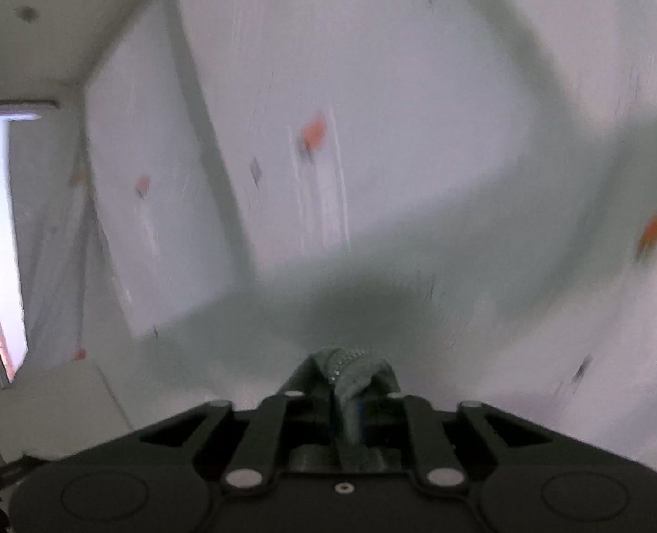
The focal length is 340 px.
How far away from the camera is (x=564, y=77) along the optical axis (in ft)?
1.078

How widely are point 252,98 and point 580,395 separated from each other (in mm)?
738

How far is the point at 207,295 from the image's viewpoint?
69.7 cm

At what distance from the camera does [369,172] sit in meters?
0.494

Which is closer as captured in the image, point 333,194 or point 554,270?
point 554,270

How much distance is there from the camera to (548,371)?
0.408m

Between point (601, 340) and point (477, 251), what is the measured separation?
23.0 cm

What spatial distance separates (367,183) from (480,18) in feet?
1.037

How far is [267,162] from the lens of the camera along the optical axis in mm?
572

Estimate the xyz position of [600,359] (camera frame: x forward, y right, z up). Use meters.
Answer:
(0.365, 0.390, -0.125)

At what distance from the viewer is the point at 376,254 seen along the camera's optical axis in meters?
0.511

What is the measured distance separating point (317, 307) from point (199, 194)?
0.339 metres

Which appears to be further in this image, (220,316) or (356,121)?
(220,316)

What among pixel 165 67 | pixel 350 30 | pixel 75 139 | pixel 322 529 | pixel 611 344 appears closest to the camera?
pixel 322 529

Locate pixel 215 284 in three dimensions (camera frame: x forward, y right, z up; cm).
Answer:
(68.0, -23.2, -3.3)

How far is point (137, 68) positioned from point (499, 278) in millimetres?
989

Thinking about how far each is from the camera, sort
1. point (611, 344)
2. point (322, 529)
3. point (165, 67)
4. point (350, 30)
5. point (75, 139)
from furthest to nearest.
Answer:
point (75, 139) > point (165, 67) > point (350, 30) > point (611, 344) > point (322, 529)

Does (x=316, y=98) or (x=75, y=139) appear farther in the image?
(x=75, y=139)

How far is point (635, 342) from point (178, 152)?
2.987 ft

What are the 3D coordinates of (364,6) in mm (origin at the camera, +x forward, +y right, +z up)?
(437, 50, 425)

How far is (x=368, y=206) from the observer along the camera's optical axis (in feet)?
1.656

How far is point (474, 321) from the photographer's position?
1.490 feet

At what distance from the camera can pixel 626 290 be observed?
0.337 metres
